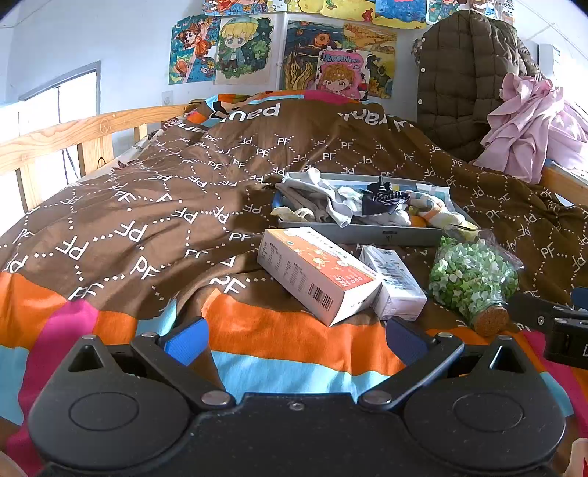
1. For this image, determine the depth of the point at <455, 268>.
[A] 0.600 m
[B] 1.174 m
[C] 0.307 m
C
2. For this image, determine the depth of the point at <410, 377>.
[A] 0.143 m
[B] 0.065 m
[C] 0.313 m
B
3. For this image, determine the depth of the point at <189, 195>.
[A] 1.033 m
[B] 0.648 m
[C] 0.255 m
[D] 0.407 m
D
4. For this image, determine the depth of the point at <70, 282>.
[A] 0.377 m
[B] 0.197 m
B
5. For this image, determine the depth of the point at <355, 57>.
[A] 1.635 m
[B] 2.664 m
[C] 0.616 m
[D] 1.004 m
D
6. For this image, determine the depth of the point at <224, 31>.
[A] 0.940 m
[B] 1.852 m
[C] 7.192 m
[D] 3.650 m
A
